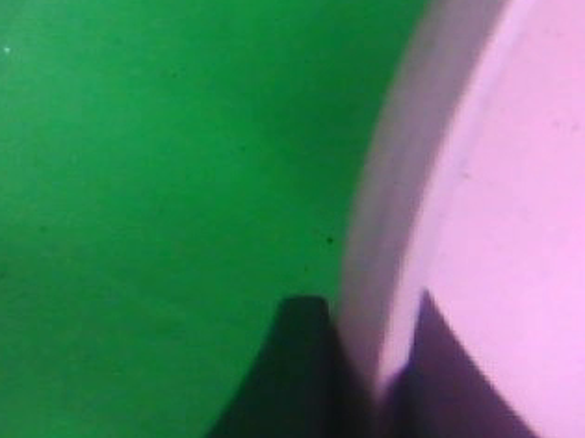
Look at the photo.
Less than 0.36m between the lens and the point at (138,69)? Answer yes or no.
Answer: yes
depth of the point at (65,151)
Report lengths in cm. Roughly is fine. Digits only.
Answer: 20
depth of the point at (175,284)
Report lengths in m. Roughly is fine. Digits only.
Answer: 0.23
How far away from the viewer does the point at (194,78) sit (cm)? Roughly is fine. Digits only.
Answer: 21
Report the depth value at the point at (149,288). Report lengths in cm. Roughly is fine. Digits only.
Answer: 23
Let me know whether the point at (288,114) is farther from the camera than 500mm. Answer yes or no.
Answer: no
